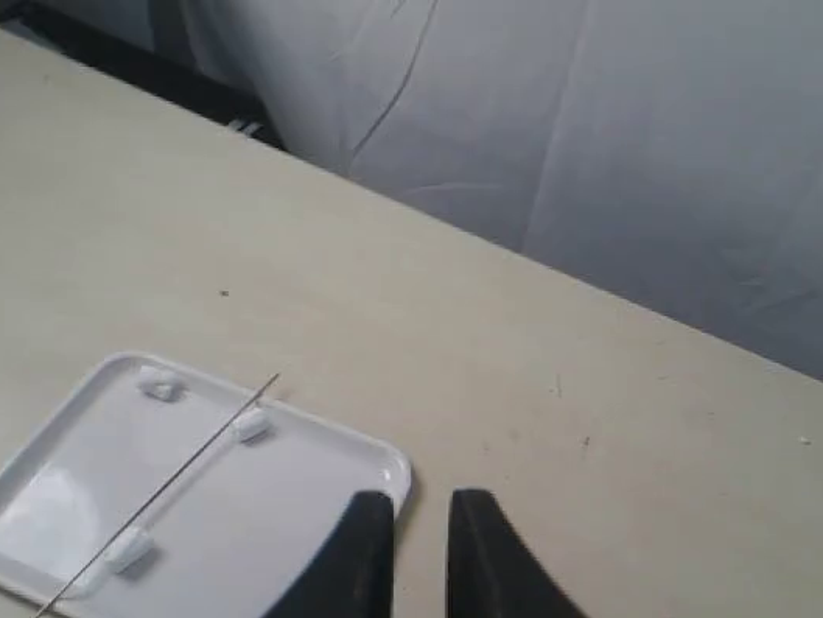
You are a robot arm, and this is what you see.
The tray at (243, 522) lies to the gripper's left.
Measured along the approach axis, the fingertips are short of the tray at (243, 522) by 0.359 m.
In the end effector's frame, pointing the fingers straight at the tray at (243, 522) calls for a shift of 0.123 m left and 0.234 m down.
